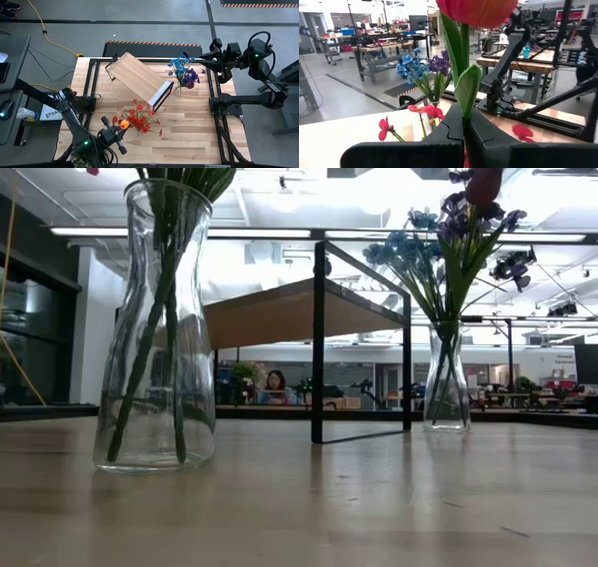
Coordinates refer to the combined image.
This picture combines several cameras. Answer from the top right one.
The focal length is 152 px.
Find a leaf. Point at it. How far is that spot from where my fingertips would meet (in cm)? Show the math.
Where the fingertips would meet: pixel (463, 111), depth ≈ 11.0 cm
Leaf: pixel (467, 88), depth ≈ 8.5 cm
Ahead = object depth − fingertip depth = 8.5 − 11.0 = -2.5 cm
Right of the fingertips ≈ 0.0 cm
Down from the fingertips ≈ -1.7 cm
Total distance = √(ahead² + right² + down²) = √((-2.5)² + 0.0² + (-1.7)²) = 3.0 cm
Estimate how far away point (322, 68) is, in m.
4.477
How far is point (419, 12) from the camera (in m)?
4.663
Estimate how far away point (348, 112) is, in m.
2.408
